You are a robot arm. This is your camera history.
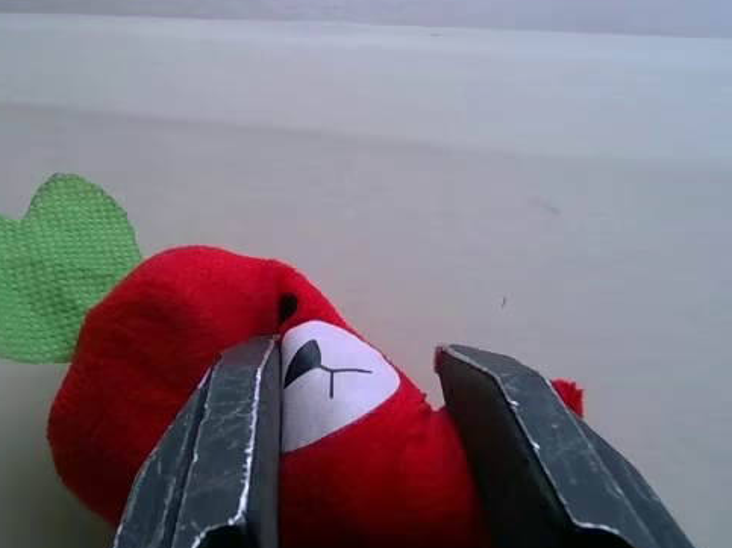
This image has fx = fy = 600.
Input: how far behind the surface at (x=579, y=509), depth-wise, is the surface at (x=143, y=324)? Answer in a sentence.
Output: The surface at (x=143, y=324) is more remote from the camera than the surface at (x=579, y=509) by 3.3cm.
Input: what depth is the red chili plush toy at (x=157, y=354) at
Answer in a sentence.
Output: In camera coordinates, the red chili plush toy at (x=157, y=354) has a depth of 9.3cm.
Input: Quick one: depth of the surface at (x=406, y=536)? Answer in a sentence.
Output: Along the camera's viewing axis, the surface at (x=406, y=536) is 7.7cm out.
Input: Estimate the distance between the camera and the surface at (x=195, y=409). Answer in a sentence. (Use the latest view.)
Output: The distance from the camera to the surface at (x=195, y=409) is 7.2cm.
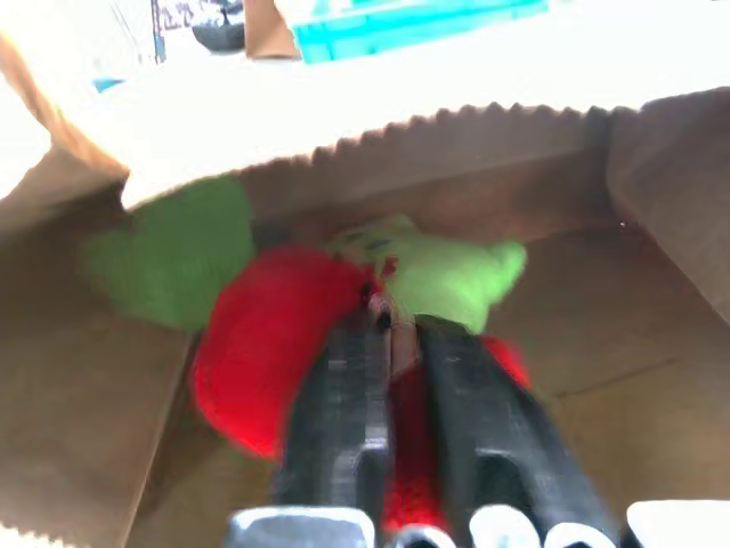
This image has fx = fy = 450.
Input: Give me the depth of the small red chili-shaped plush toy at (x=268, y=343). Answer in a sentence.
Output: The distance between the lens and the small red chili-shaped plush toy at (x=268, y=343) is 10.1cm.
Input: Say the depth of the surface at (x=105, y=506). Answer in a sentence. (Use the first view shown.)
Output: The surface at (x=105, y=506) lies at roughly 8.8cm from the camera.
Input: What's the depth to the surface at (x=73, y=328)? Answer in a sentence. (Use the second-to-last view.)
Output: From where the picture was taken, the surface at (x=73, y=328) is about 10.6cm away.
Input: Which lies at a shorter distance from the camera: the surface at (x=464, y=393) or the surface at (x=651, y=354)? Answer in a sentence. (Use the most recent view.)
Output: Depth-wise, of the surface at (x=464, y=393) and the surface at (x=651, y=354), the nearer is the surface at (x=464, y=393).
